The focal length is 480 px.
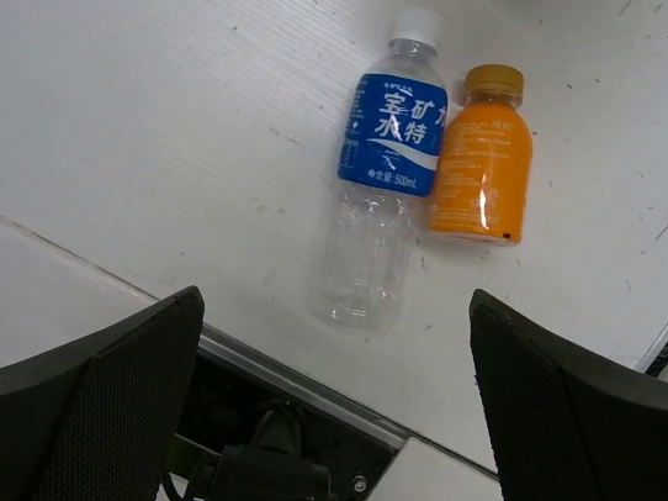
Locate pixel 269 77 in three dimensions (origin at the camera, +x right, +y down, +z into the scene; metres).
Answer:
(-0.046, -0.124, 0.344)

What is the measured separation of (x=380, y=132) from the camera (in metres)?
0.29

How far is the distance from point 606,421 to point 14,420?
8.3 centimetres

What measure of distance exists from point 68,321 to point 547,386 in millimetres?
378

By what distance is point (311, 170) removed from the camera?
36.0cm

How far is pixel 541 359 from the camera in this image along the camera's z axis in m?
0.09

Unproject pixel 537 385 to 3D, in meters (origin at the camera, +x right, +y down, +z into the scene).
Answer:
(0.039, 0.026, 0.091)

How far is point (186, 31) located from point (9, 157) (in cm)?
15.6

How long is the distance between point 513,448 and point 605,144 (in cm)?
33.3

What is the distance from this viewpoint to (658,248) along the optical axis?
0.38 meters

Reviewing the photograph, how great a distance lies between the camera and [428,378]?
400 mm

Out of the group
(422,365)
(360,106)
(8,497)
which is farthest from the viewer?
(422,365)

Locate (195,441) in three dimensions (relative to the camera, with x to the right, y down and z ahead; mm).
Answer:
(-113, 155, 398)

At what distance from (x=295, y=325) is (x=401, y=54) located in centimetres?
21.4

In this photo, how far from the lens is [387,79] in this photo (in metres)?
0.29

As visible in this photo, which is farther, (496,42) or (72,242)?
(72,242)

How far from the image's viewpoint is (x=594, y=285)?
0.39 metres

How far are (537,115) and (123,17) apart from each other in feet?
1.00

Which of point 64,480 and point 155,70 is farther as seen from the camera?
point 155,70

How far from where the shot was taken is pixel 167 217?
364 millimetres

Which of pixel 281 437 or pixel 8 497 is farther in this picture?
pixel 281 437

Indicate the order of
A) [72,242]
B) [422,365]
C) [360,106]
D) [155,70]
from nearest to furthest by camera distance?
[360,106]
[155,70]
[72,242]
[422,365]

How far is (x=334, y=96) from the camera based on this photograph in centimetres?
34.8
